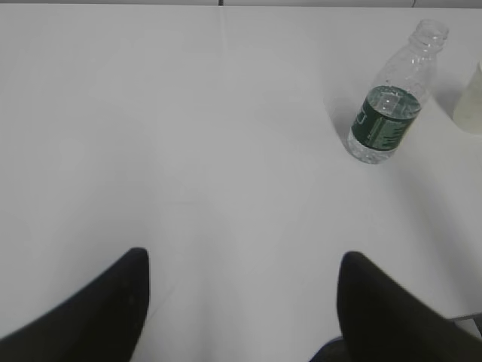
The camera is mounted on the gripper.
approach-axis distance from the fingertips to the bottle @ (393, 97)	30.7 cm.
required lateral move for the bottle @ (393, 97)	Right.
